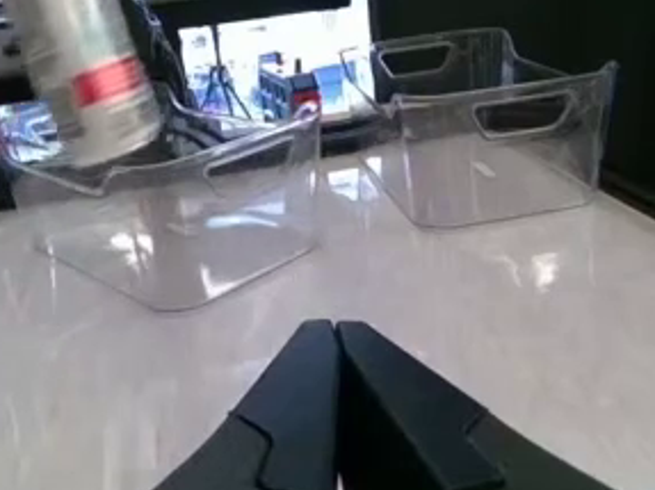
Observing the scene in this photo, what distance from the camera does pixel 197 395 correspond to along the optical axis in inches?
15.94

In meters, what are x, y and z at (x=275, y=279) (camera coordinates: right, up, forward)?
(-0.038, -0.024, 0.523)

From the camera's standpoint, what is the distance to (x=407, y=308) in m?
0.474

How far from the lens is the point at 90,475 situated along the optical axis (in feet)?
1.157

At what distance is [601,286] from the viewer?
1.589ft

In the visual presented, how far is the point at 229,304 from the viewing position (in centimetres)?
49.7

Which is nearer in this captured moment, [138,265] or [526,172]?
[138,265]

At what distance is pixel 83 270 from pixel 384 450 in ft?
1.709

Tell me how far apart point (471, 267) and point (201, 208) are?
0.624 ft

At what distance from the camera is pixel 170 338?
0.461 m

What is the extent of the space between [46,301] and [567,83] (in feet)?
1.331

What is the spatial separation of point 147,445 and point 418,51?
20.90 inches

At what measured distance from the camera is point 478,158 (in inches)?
21.92

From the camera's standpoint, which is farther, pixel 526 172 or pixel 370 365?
pixel 526 172

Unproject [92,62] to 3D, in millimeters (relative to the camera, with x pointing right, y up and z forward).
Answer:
(-123, 95, 376)

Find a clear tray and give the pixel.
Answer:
[179, 224]

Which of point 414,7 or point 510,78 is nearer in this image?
point 510,78

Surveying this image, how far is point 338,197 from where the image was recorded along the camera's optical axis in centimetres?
65.6
